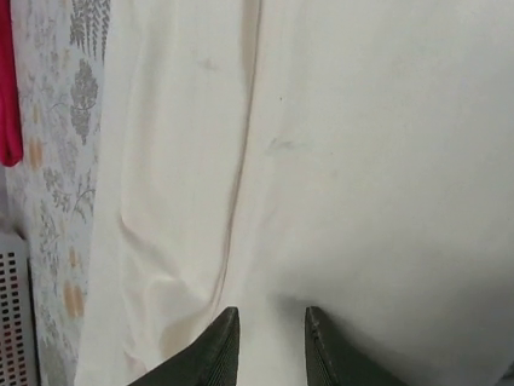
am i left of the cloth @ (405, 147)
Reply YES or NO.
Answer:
YES
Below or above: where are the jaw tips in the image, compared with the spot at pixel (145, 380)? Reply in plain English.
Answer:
The jaw tips appear above the spot at pixel (145, 380) in the image.
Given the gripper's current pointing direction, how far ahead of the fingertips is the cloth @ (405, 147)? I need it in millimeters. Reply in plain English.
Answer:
The approach-axis offset between the TCP and the cloth @ (405, 147) is 14 millimeters.
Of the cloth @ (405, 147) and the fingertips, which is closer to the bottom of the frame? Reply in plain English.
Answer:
The fingertips are closer to the bottom edge than the cloth @ (405, 147).
